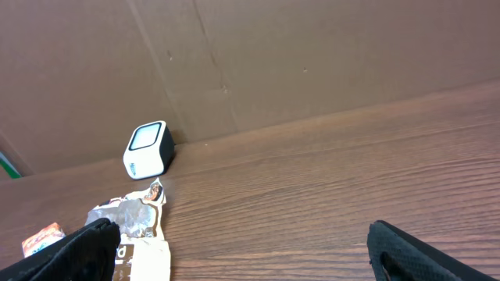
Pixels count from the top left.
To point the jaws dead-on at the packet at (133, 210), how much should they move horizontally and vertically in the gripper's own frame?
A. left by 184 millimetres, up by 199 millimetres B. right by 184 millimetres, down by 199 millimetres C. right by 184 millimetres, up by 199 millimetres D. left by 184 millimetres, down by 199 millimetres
D
